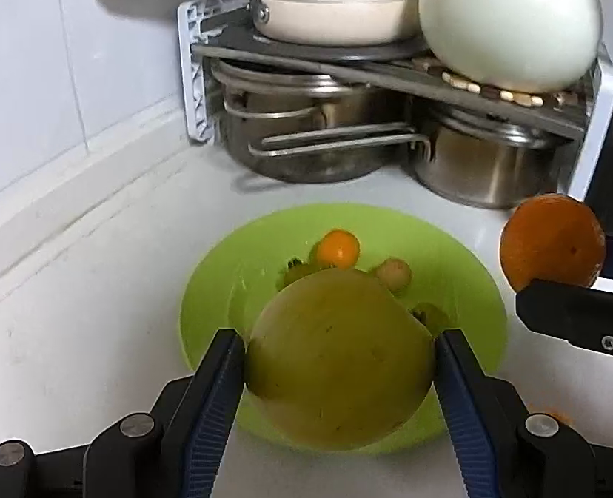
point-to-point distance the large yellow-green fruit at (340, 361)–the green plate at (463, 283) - 24 centimetres
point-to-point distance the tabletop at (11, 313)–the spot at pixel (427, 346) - 34 centimetres
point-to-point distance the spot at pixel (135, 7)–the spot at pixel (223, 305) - 30 centimetres
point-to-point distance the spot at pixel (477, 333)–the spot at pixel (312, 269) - 12 centimetres
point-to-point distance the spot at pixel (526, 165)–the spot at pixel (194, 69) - 34 centimetres
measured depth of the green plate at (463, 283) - 32 centimetres
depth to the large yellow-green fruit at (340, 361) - 10 centimetres
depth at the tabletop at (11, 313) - 31 centimetres
